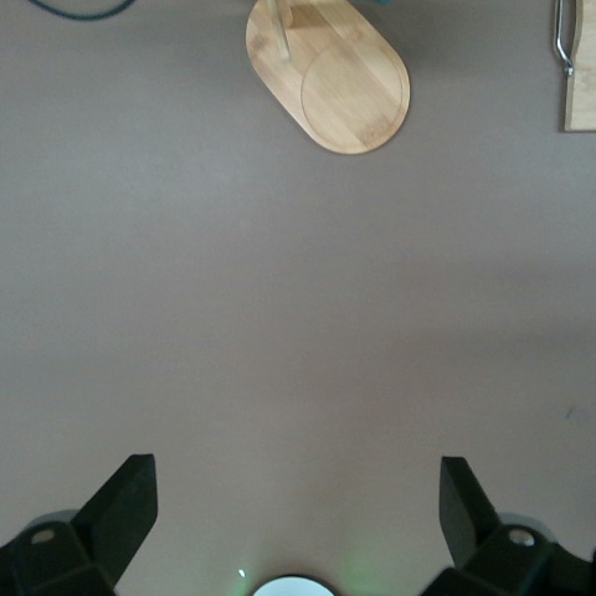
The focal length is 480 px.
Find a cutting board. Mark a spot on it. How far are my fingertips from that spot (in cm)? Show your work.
Where the fingertips would meet: at (297, 485), depth ≈ 16.4 cm
Cutting board: at (342, 86), depth ≈ 56.6 cm
Forward = object depth − fingertip depth = 56.6 − 16.4 = 40.2 cm
Right of the fingertips ≈ 2.7 cm
Down from the fingertips ≈ -31.9 cm
Straight-line distance = √(forward² + right² + down²) = √(40.2² + 2.7² + (-31.9)²) = 51.4 cm
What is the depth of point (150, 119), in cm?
59.2
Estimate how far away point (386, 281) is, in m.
0.618
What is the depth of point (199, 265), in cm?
62.3
